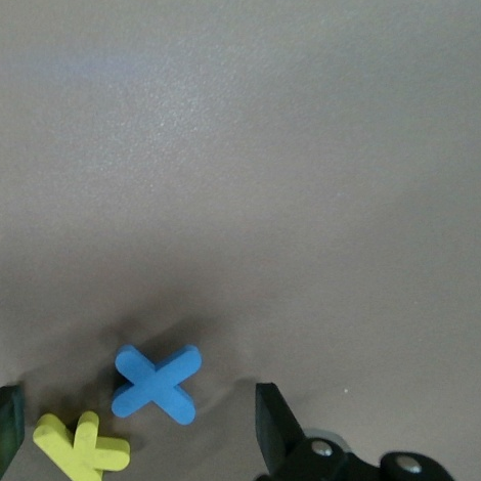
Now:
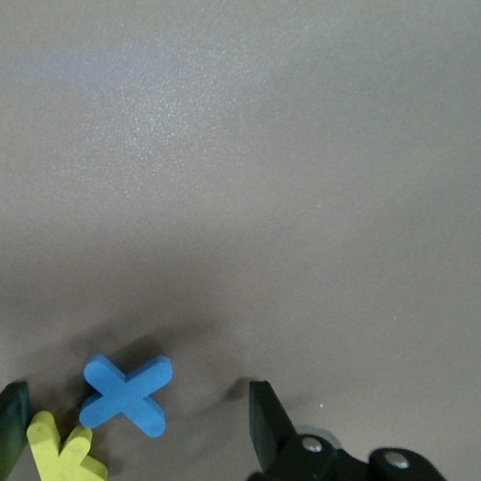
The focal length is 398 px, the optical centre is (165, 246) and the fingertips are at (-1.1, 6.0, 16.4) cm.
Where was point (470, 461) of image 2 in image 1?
[479, 459]
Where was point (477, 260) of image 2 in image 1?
out of view
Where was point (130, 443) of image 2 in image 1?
[160, 431]
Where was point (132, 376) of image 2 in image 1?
[162, 365]
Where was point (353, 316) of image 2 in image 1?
[362, 311]
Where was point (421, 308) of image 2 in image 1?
[430, 301]
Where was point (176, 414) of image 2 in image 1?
[205, 402]
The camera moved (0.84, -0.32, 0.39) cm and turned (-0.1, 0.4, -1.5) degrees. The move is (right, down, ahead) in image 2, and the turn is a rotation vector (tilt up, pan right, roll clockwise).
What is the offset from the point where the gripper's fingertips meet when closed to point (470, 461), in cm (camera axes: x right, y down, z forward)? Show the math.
Same point in image 1: (479, 459)
Lens distortion: small
Without the rotation = (479, 459) rotated by (0.1, -0.4, 1.5) degrees = (469, 465)
Shift in y = 465 − 461 = 4 px, too small to triangulate
Depth ≈ 16.3 cm
Right of the camera = (x − centre x) × depth ÷ focal length = (470 − 165) × 16.3 ÷ 398 = 12.5 cm
Down from the camera = (y − centre y) × depth ÷ focal length = (461 − 246) × 16.3 ÷ 398 = 8.8 cm
From the fingertips = (right, down, depth) − fingertips = (12.5, 8.8, 16.3) − (-1.1, 6.0, 16.4) = (13.6, 2.8, -0.1) cm
Would closing now pinch that exact spot? no
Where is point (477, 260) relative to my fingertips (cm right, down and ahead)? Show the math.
Same point in image 1: out of view, so can't triangulate
Depth ≈ 15.3 cm
Right of the camera ≈ 12.2 cm
Down from the camera ≈ 0.6 cm
From the fingertips = (right, down, depth) − fingertips = (12.2, 0.6, 15.3) − (-1.1, 6.0, 16.4) = (13.3, -5.4, -1.1) cm
Would closing now pinch that exact spot? no
